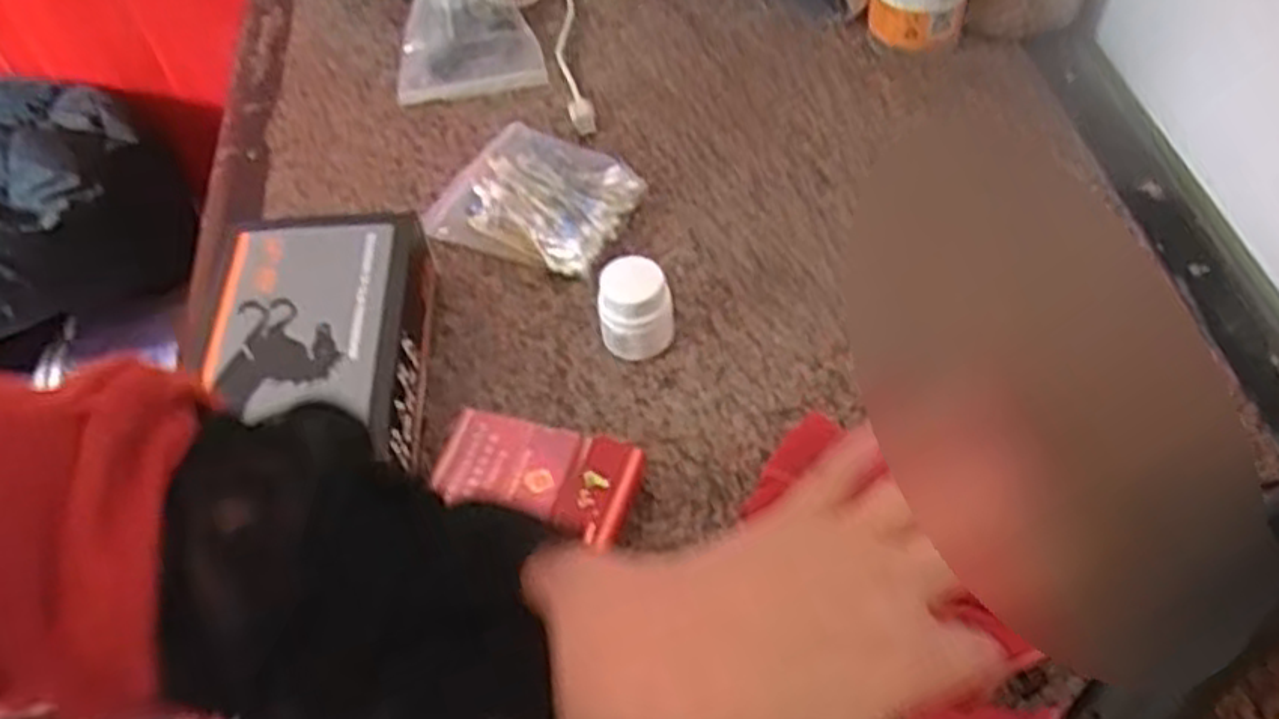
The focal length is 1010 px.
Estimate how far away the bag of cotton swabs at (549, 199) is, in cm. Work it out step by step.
Edges: (455, 175), (618, 234)
Physical size: about 10.2 cm
Size in pixels = sqrt((618 - 455)^2 + (234 - 175)^2) = 173 px
Depth = focal length * physical size / size in pixels = 1010 * 10.2 / 173 = 59.5 cm
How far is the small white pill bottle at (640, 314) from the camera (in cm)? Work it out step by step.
Edges: (635, 254), (635, 361)
Physical size: about 5.5 cm
Size in pixels = 361 - 254 = 107 px
Depth = focal length * physical size / size in pixels = 1010 * 5.5 / 107 = 51.9 cm
